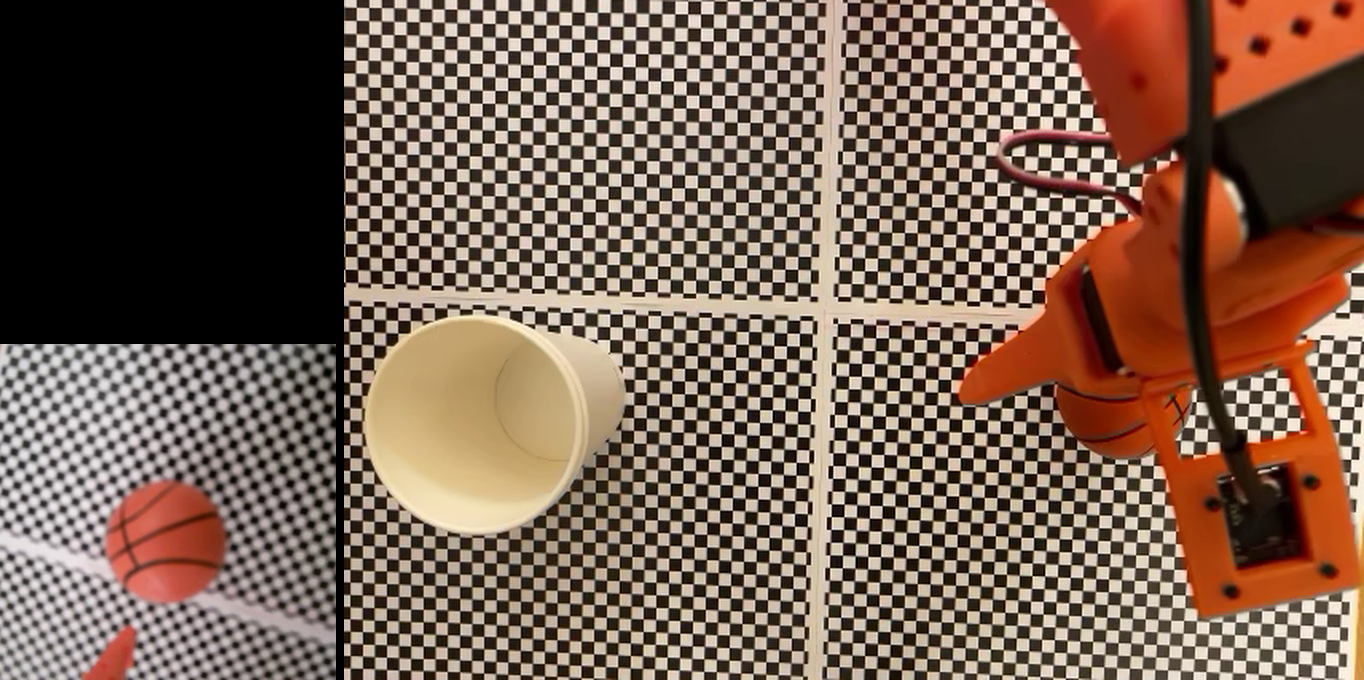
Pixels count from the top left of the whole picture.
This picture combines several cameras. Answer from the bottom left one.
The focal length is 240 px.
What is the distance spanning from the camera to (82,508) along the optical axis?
0.497 ft

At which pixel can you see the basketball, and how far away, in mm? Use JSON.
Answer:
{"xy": [167, 541], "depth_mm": 93}

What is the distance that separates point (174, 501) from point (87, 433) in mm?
83

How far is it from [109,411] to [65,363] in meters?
0.036

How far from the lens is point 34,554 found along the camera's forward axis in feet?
0.511

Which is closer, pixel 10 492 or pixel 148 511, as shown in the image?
pixel 148 511

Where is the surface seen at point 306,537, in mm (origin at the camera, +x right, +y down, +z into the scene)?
(85, 16, 150)

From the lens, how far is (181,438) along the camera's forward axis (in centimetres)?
14.6

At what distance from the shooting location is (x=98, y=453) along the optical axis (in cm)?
15.1

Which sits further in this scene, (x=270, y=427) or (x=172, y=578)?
(x=270, y=427)

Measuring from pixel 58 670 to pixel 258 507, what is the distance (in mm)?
171

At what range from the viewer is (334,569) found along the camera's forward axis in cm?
15.3

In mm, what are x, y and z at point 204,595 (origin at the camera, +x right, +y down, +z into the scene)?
(23, 53, 154)

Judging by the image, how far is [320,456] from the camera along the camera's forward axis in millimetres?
145

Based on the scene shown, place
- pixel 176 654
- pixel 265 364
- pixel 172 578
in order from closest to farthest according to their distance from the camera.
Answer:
pixel 172 578
pixel 265 364
pixel 176 654

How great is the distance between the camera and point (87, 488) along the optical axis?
150 millimetres

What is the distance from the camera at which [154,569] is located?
0.307 ft

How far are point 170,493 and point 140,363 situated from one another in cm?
8.9
